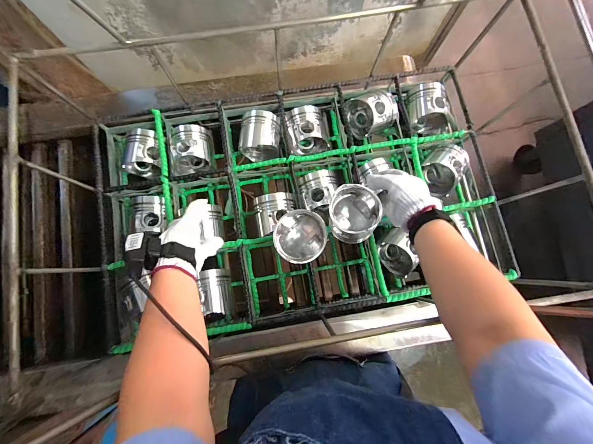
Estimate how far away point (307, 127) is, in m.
0.594
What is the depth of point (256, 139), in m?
0.598
